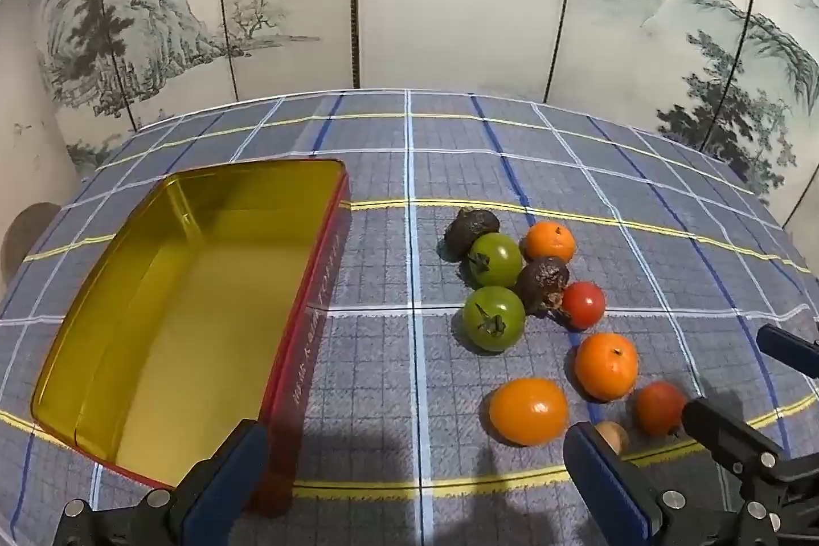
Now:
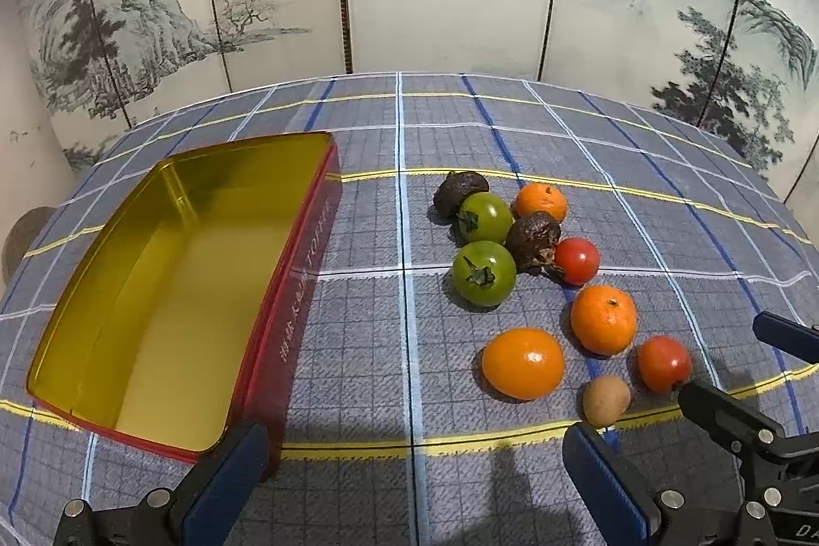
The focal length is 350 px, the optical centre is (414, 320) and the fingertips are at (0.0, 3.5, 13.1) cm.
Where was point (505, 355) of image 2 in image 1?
[511, 401]
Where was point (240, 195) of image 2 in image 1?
[247, 217]
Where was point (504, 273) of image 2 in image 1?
[514, 320]
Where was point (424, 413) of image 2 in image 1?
[432, 456]
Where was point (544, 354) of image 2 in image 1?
[549, 401]
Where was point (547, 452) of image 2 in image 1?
[547, 494]
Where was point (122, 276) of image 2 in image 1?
[128, 293]
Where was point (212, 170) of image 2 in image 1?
[219, 188]
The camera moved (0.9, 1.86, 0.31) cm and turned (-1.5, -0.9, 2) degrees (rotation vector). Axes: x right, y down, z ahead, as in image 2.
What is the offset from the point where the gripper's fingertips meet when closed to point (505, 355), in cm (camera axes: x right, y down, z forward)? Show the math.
Match in image 1: (511, 401)
Lens distortion: too large to triangulate
Depth by eye ≈ 15.5 cm
Right of the camera = (x - centre x) × depth / focal length = (505 - 414) × 15.5 / 350 = 4.0 cm
Down from the camera = (y - centre y) × depth / focal length = (355 - 320) × 15.5 / 350 = 1.6 cm
Offset = (right, down, depth) - fingertips = (4.0, 1.6, 15.5) - (0.0, 3.5, 13.1) = (4.0, -1.9, 2.4) cm
Between the fingers? no
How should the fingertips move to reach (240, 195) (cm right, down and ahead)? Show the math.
Match in image 1: (247, 217)
Lens distortion: too large to triangulate
Depth by eye ≈ 25.8 cm
Right of the camera ≈ -14.8 cm
Down from the camera ≈ -10.6 cm
Offset = (right, down, depth) - fingertips = (-14.8, -10.6, 25.8) - (0.0, 3.5, 13.1) = (-14.8, -14.1, 12.7) cm
Between the fingers? no
